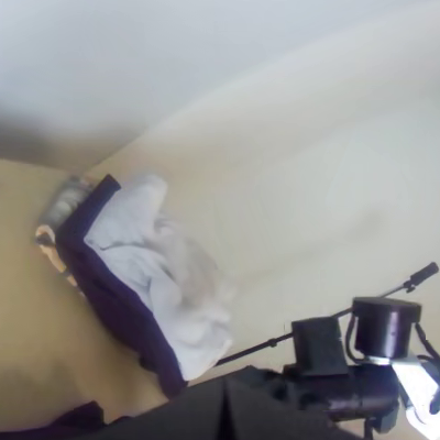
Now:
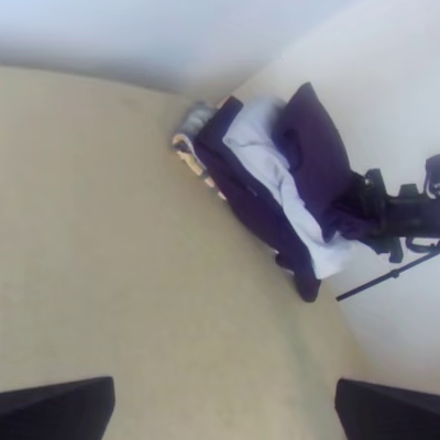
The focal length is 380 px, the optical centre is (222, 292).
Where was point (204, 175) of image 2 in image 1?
[66, 273]
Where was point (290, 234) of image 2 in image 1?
[157, 339]
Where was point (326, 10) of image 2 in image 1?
[234, 72]
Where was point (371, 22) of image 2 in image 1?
[280, 87]
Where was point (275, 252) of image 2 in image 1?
[138, 355]
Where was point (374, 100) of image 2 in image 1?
[271, 161]
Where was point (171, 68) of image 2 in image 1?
[58, 123]
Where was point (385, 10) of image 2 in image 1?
[297, 75]
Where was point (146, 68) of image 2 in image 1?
[32, 122]
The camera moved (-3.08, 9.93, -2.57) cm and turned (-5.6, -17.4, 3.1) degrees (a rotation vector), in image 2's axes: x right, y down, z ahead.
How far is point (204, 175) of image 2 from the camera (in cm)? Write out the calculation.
In image 1: (66, 273)
Lens distortion: too large to triangulate
Estimated depth ≈ 52.0 cm
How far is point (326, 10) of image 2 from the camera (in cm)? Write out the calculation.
In image 1: (234, 72)
Lens distortion: too large to triangulate
Estimated depth ≈ 74.8 cm
